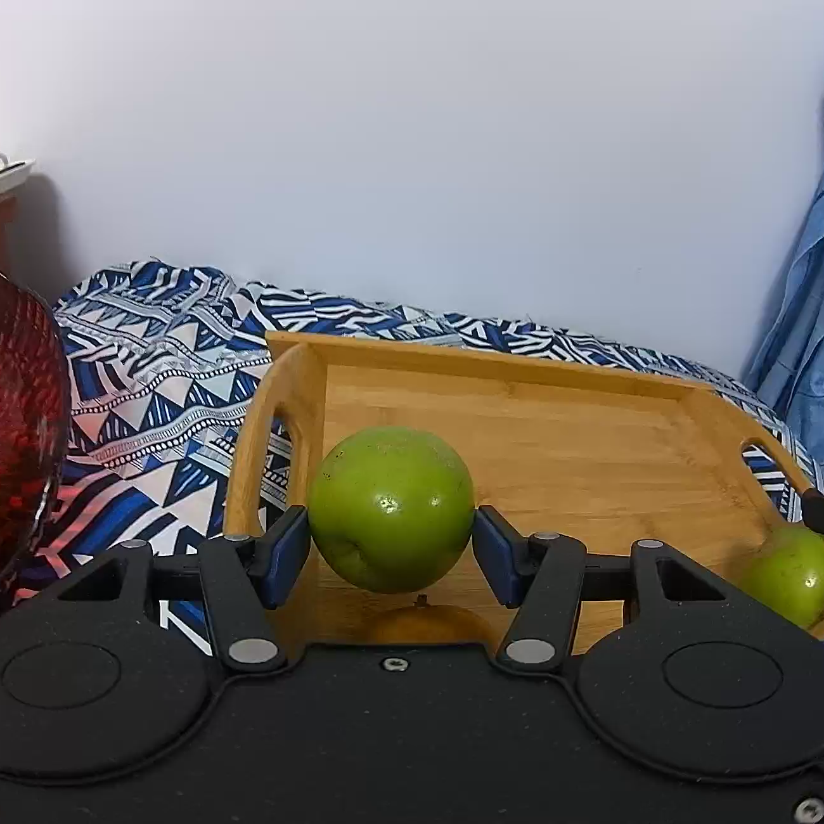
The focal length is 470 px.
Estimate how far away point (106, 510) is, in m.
0.198
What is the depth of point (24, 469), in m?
0.171
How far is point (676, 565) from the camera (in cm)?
8.1
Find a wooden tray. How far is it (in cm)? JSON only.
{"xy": [610, 459], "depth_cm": 27.4}
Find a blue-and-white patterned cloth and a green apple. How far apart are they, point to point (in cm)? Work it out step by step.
Blue-and-white patterned cloth: at (169, 359), depth ≈ 29.7 cm
Green apple: at (391, 499), depth ≈ 12.7 cm
Gap across the image ≈ 16.2 cm
Depth gap = 29.7 - 12.7 = 17.0 cm
Total distance = √(gap across the image² + depth gap²) = √(16.2² + 17.0²) = 23.5 cm
